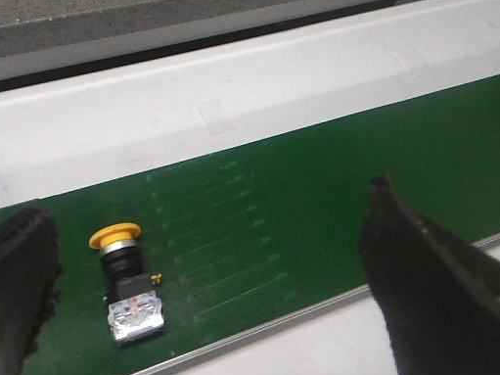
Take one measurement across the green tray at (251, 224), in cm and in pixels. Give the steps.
Physical size: about 14.4 cm
Edges: (250, 144), (295, 309)
Size in pixels = sqrt((295 - 250)^2 + (309 - 144)^2) = 171 px
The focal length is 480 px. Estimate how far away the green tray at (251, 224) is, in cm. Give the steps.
Depth = focal length * physical size / size in pixels = 480 * 14.4 / 171 = 40.4 cm
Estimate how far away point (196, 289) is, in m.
0.363
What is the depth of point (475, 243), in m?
0.406
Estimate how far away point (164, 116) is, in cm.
52.9
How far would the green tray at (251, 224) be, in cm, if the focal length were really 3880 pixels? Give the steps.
Depth = focal length * physical size / size in pixels = 3880 * 14.4 / 171 = 326.7 cm
